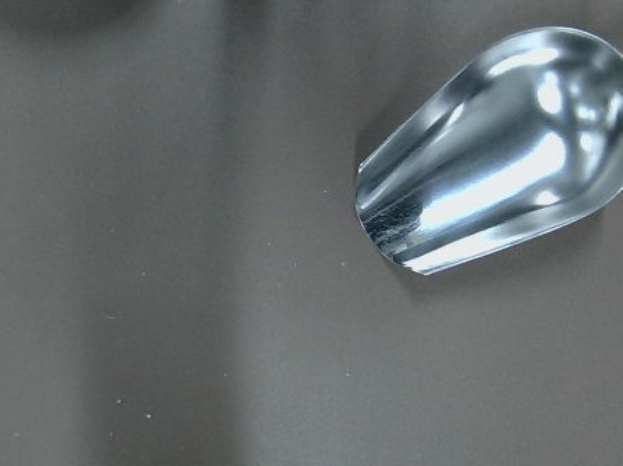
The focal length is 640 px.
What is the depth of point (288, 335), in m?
0.37
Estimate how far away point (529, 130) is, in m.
0.33
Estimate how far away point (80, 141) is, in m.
0.37
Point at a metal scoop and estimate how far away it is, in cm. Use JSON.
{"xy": [532, 138], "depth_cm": 33.2}
